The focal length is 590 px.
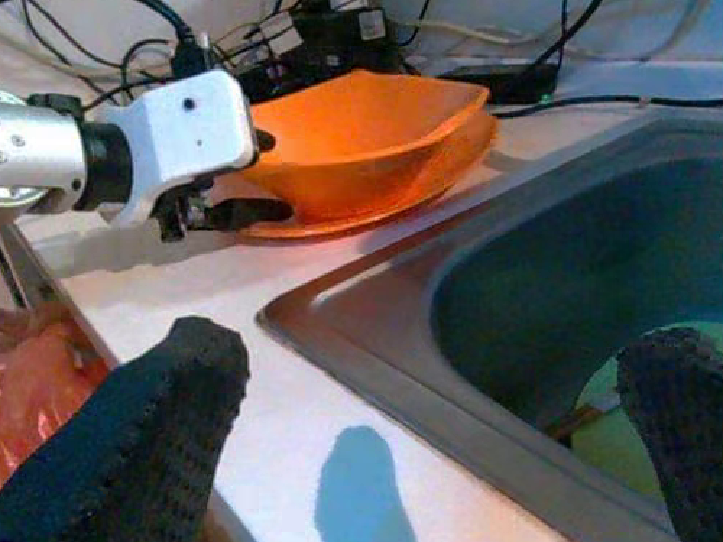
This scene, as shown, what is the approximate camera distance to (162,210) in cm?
33.5

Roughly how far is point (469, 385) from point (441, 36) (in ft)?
2.024

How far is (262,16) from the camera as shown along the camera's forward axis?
927 mm

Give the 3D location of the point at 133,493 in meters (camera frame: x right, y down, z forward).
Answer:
(-0.026, 0.025, 0.066)

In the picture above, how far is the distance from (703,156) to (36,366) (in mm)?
547

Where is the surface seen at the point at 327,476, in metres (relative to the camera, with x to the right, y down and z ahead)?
(-0.012, 0.073, 0.205)

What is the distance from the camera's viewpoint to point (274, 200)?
0.377 m

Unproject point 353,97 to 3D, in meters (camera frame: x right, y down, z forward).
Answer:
(-0.006, -0.145, 0.494)

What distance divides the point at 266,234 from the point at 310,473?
20.6 cm

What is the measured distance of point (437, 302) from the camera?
316mm

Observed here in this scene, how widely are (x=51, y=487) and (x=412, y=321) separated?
233mm

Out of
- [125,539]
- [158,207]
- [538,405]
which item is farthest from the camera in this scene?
[538,405]

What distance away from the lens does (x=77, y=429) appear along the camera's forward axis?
0.069 metres

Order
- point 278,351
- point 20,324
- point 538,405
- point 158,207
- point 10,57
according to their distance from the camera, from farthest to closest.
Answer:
1. point 10,57
2. point 20,324
3. point 538,405
4. point 158,207
5. point 278,351

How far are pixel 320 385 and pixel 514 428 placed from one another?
8.7 cm

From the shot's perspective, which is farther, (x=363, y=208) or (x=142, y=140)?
(x=363, y=208)

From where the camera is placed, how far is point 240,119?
29.5cm

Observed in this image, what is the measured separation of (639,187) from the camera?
0.424 meters

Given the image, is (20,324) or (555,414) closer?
(555,414)

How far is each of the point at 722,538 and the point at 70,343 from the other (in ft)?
1.725

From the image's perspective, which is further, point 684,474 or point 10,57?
point 10,57

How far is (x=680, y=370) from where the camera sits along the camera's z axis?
8.2 centimetres

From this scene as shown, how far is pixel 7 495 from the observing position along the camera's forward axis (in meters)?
0.062
